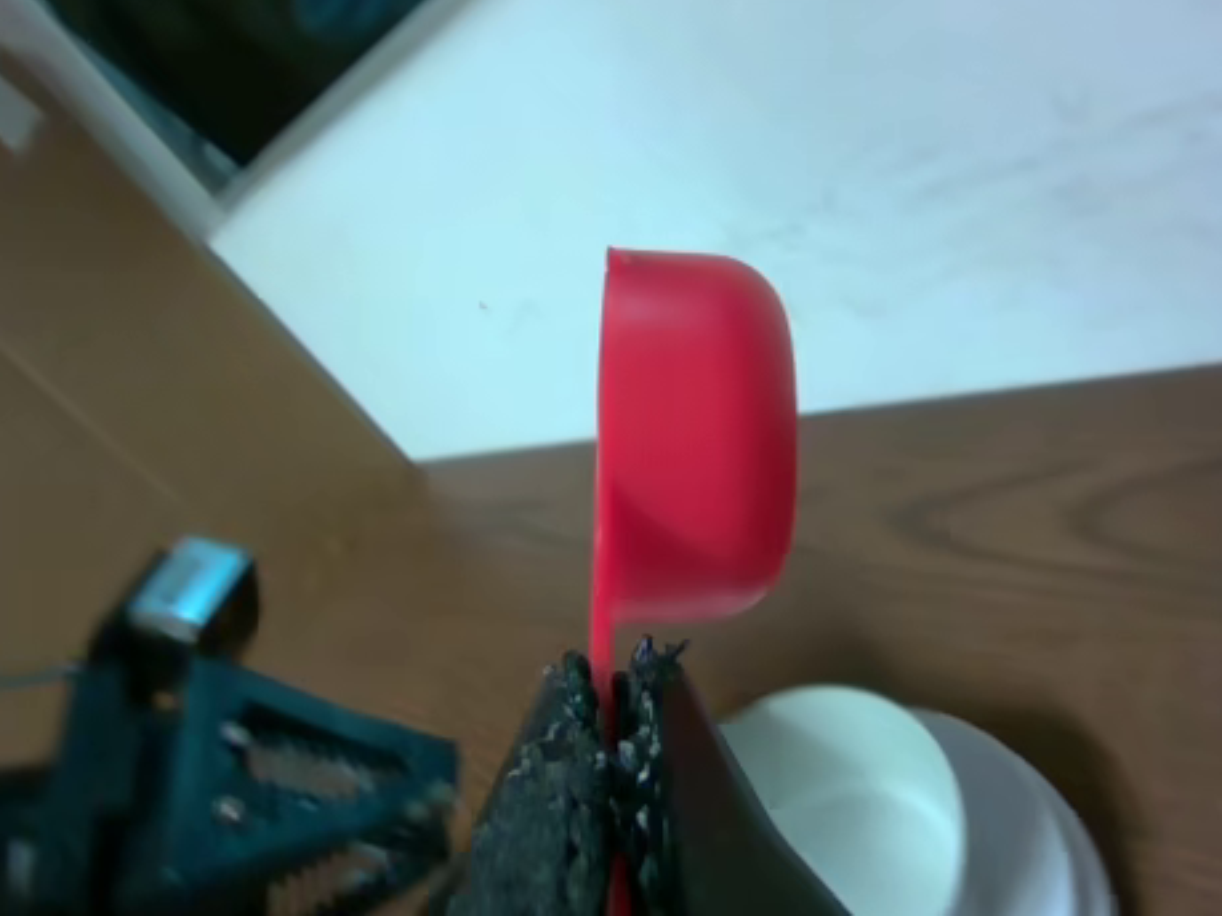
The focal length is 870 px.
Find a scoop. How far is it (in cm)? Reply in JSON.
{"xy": [696, 355], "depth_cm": 9.3}
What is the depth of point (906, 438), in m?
0.55
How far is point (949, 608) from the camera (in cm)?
42.9
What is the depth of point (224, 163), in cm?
92.9
